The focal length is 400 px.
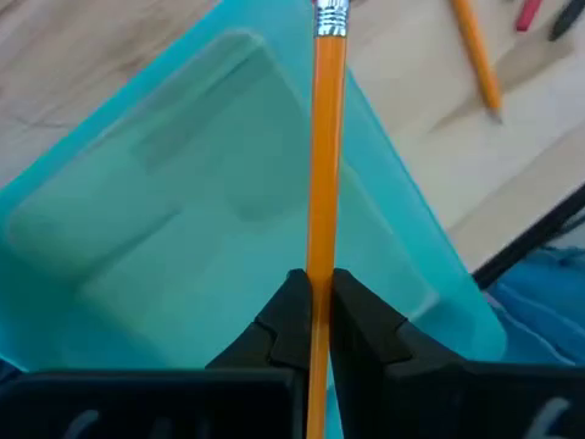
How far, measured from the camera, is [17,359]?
165 millimetres

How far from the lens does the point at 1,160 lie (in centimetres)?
19.7

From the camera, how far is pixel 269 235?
0.829 ft

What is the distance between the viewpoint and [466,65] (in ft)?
0.831

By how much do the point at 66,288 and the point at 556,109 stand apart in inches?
13.71

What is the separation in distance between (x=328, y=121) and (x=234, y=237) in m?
0.164

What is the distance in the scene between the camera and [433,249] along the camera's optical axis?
28.0 cm

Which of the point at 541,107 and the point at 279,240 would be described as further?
the point at 541,107

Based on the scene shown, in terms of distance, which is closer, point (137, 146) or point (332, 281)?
point (332, 281)

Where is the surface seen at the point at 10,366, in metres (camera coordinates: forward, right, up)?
(0.168, -0.124, -0.064)

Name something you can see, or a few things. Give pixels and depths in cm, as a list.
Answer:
- orange pencil [322,159]: 9.4 cm

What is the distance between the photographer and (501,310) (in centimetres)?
34.2

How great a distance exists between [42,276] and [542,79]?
34.3 centimetres

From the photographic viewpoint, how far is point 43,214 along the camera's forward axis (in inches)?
8.24

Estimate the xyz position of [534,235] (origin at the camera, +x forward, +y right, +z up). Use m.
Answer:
(0.325, 0.198, -0.014)

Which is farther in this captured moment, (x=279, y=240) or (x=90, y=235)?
(x=279, y=240)

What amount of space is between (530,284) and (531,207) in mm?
74

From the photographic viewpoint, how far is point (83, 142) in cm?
20.4
